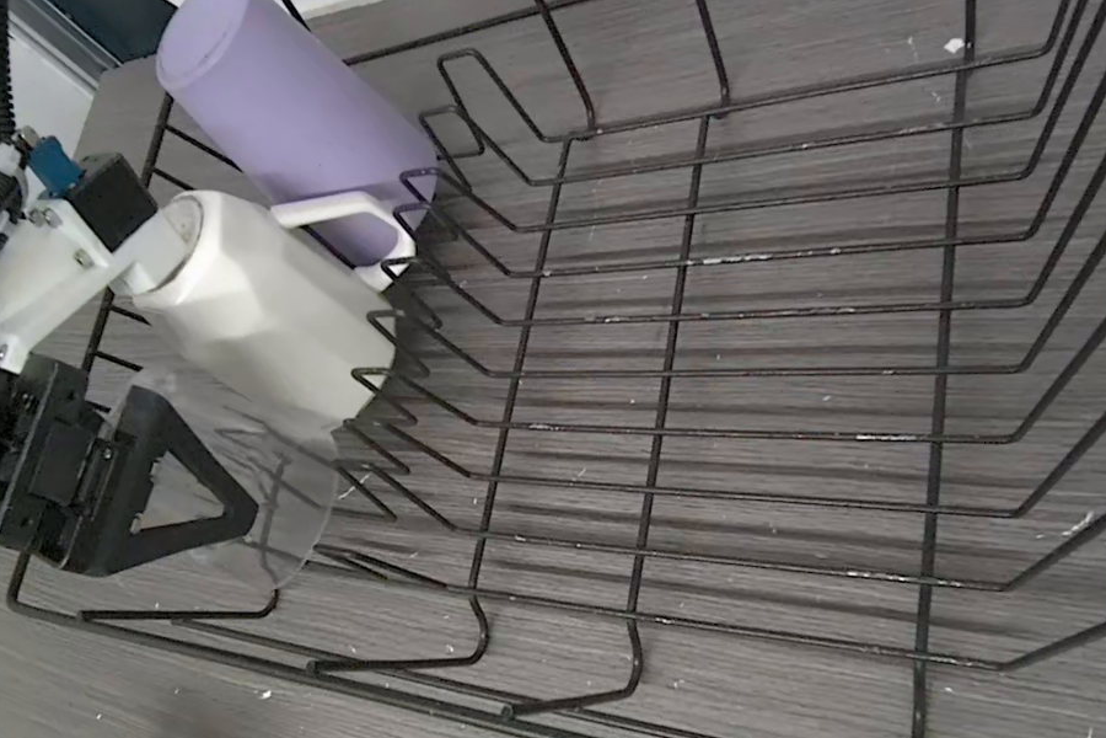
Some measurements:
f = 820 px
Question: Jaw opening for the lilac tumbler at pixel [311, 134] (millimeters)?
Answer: 67 mm wide.

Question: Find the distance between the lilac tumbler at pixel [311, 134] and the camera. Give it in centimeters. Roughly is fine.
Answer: 39 cm from the camera.

